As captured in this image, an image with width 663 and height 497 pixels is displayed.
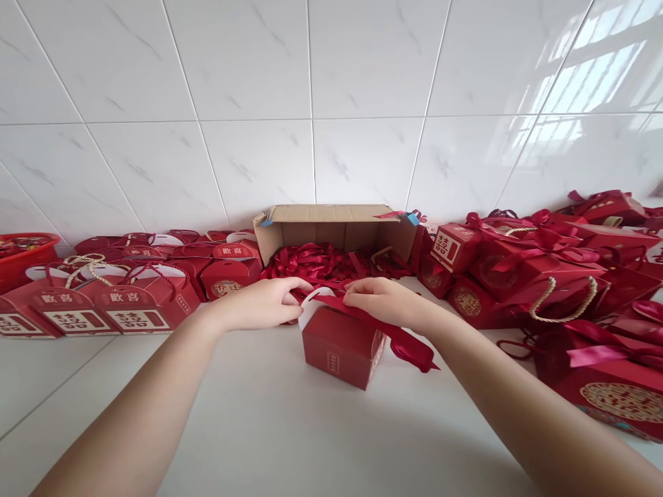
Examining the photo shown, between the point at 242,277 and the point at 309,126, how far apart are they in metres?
0.46

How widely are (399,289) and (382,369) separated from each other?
0.667ft

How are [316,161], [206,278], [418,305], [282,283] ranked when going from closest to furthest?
[418,305]
[282,283]
[206,278]
[316,161]

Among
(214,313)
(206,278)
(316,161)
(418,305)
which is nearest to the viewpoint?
(214,313)

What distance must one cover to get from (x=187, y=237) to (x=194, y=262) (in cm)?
18.8

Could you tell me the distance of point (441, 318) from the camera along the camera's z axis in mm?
199

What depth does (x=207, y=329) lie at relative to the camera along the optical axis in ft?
0.59

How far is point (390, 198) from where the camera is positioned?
0.61 meters

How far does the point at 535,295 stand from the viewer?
31.7 centimetres

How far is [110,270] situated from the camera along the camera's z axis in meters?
0.38

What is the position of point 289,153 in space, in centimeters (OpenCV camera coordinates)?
(-10.1, -30.5, 52.1)

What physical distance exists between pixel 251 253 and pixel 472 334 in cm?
42.8

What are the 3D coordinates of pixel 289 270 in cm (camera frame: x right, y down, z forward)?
(-10.3, 7.0, 52.6)

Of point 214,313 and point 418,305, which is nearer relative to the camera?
point 214,313

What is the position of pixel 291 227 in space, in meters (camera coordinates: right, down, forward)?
(-0.120, -0.083, 0.638)

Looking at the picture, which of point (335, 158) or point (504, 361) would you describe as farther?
point (335, 158)

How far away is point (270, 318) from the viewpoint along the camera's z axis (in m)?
0.20

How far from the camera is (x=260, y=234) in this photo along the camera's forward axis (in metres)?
0.50

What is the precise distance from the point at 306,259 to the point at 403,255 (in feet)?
0.82

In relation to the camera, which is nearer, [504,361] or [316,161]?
[504,361]

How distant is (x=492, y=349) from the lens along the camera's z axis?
0.627 feet

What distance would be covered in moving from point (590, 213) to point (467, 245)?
51.8cm

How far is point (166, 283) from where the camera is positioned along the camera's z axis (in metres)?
0.36
